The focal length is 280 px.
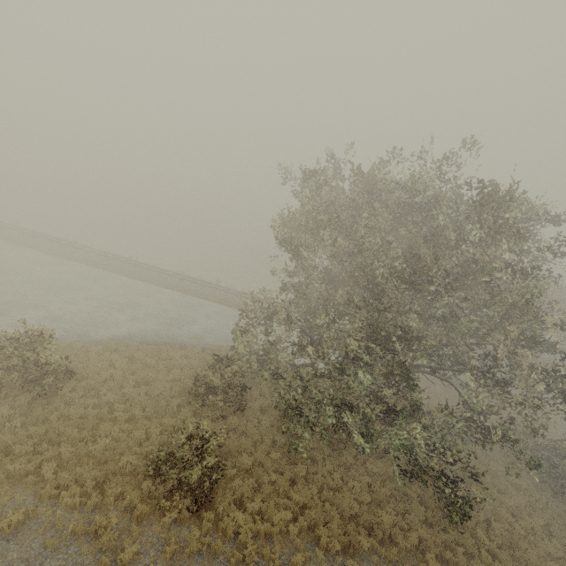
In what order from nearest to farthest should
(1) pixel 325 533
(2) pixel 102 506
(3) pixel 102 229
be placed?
(2) pixel 102 506 < (1) pixel 325 533 < (3) pixel 102 229

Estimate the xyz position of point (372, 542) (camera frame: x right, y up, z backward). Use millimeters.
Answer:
(3524, -10189, -11109)

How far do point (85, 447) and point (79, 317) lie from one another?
12693 millimetres

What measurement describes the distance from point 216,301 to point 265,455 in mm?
21557

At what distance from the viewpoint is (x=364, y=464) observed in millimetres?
14883

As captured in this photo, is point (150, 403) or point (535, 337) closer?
point (535, 337)

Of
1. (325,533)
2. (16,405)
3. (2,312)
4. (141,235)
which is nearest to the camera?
(325,533)

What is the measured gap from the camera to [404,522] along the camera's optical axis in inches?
488

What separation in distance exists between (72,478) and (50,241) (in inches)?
1279

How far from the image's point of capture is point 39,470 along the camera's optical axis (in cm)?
1012

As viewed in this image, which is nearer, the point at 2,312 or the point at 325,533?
the point at 325,533

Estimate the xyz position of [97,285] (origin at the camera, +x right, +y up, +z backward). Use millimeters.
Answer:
(-18260, -218, -27891)

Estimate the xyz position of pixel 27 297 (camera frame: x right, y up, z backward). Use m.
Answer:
(-19.47, -1.11, -21.59)

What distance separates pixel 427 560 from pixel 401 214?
13.6 metres

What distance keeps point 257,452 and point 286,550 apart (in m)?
3.86

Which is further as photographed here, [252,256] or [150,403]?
[252,256]

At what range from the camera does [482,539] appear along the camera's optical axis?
41.3 feet

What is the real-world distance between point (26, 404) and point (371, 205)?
1732 cm

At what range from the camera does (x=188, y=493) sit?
991 centimetres

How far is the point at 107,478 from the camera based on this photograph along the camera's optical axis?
34.1ft
